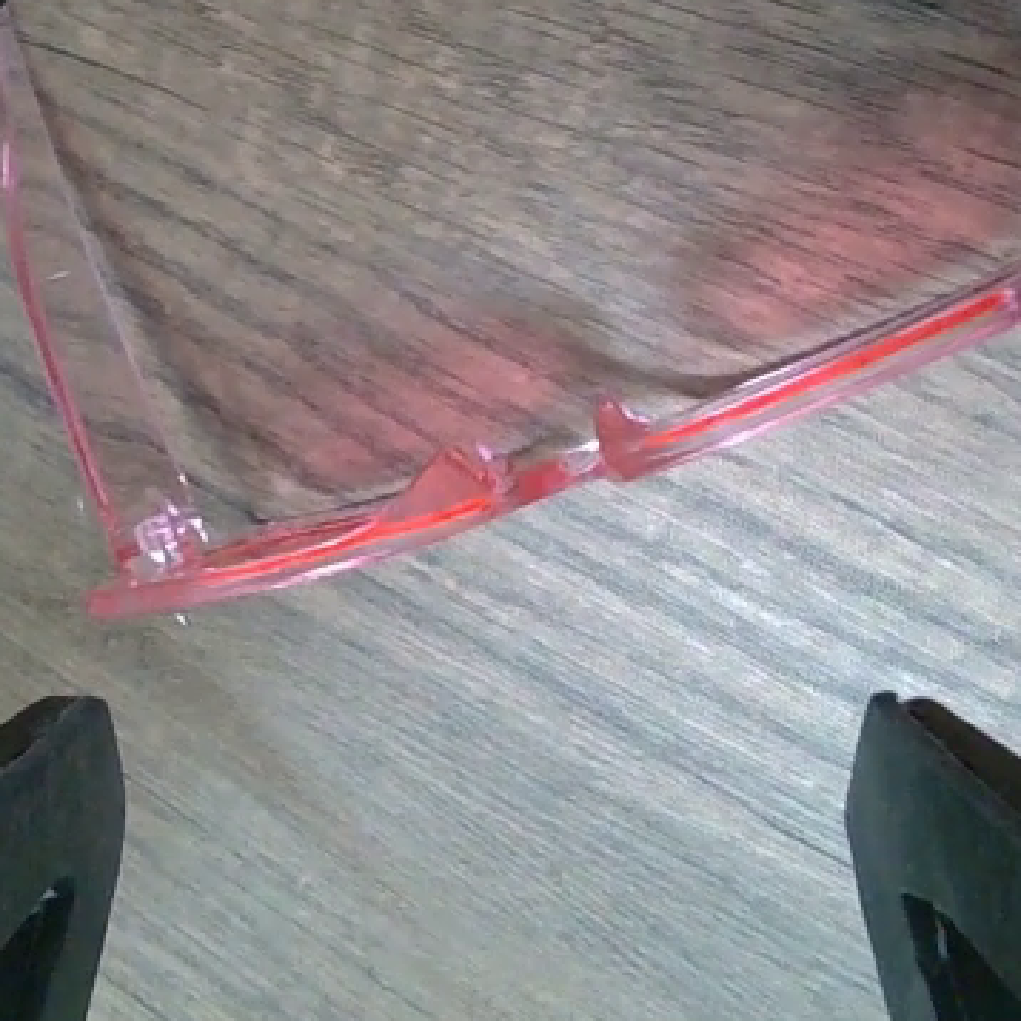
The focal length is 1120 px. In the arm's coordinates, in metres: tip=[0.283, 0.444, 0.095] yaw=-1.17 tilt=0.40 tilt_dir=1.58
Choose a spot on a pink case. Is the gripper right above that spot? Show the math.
Pink case: pixel (971, 212)
Spot straight below the gripper: (680, 454)
Offset right in the picture ≈ 0.036 m
Offset up in the picture ≈ 0.039 m
Picture right, in the arm's axes = (cos(yaw), sin(yaw)) = (cos(-1.17), sin(-1.17)) = (0.390, -0.921)
Picture up, in the arm's axes = (-sin(yaw), cos(yaw)) = (0.921, 0.390)
Move = offset right * picture right + offset up * picture up = 0.036 * (0.390, -0.921) + 0.039 * (0.921, 0.390) = (0.050, -0.018) m
New position = tip + move = (0.283, 0.444) + (0.050, -0.018) = (0.333, 0.426) m
Distance to move = sqrt(0.050^2 + (-0.018)^2) = 0.053 m
Lined up (within 0.02 m)? 0.053 >= 0.02, so no
